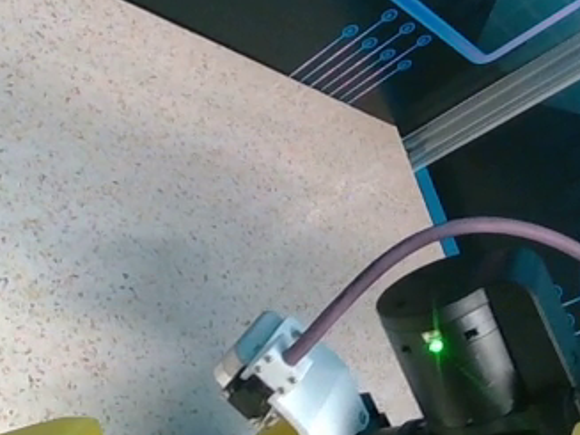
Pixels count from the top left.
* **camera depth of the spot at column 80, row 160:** 46.3cm
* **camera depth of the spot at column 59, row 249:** 41.9cm
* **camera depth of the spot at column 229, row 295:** 51.5cm
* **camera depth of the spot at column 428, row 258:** 81.3cm
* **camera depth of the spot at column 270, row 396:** 31.6cm
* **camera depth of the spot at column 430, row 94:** 87.0cm
